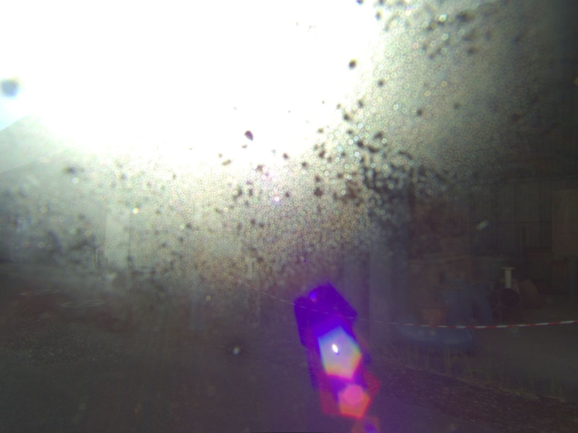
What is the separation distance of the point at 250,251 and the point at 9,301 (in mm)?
6155

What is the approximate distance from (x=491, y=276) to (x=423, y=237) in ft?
34.0

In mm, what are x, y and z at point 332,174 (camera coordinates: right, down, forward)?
(2160, -2017, 17596)

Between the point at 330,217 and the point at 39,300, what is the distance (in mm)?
9227

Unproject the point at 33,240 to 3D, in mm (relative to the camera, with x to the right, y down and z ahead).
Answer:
(-11356, 1008, 15744)

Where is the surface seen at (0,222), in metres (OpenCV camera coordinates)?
(-16.94, 0.32, 20.84)

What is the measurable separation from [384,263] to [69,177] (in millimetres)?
24720

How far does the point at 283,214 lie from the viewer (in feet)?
36.9

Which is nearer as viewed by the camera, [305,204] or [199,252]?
[199,252]

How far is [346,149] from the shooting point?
13868 millimetres

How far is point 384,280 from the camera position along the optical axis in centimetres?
466

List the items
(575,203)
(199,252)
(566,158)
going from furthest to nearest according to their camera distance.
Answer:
(566,158) > (575,203) > (199,252)

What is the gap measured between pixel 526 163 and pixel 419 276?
1137 cm

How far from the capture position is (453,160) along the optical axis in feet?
46.8

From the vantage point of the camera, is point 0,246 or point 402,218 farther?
point 0,246

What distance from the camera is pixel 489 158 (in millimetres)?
13612

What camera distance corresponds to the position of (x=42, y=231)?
16.1 m

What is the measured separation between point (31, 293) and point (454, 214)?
1693cm

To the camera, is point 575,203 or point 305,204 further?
point 305,204

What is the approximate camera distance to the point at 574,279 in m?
8.82

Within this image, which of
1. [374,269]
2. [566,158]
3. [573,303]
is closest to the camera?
[374,269]

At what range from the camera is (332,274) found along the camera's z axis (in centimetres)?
768

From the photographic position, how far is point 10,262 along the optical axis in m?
17.8
